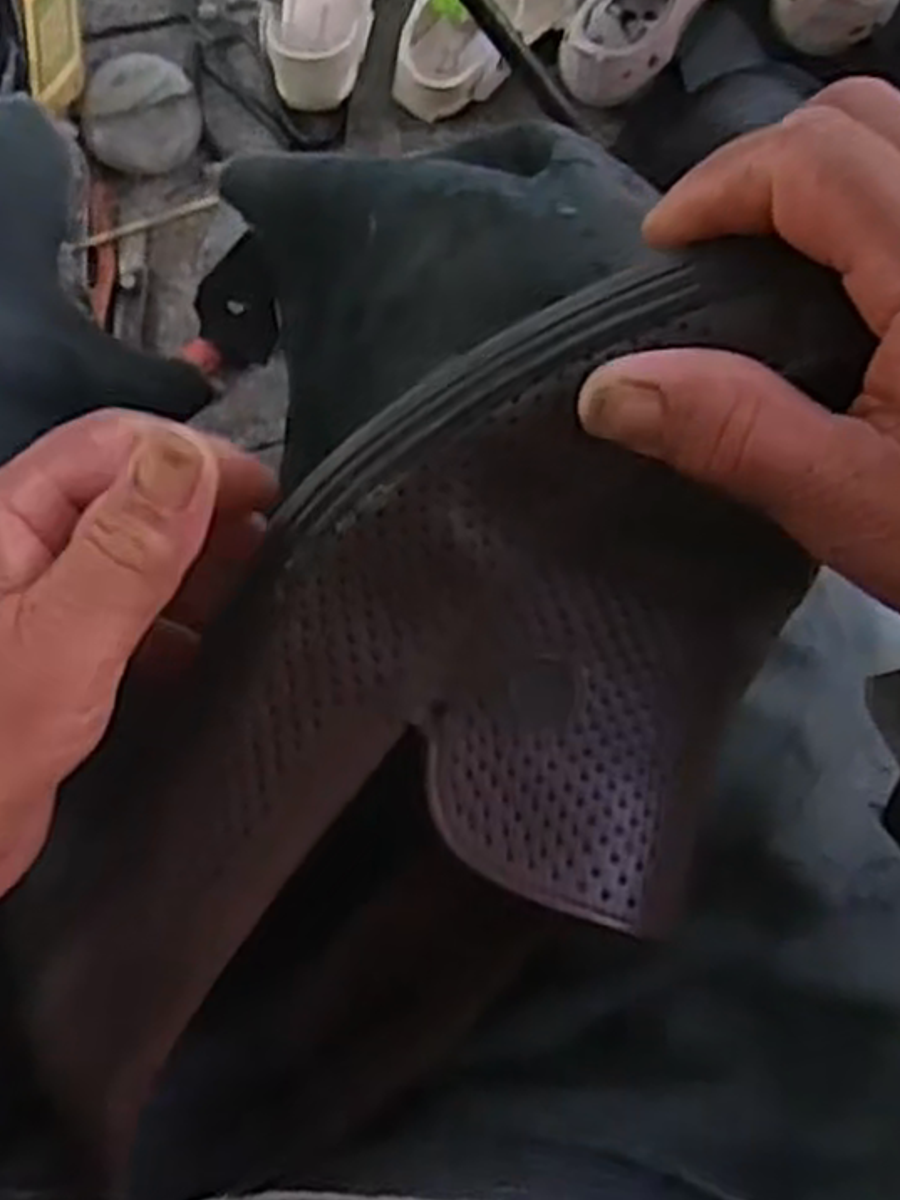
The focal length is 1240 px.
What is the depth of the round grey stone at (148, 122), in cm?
78.3
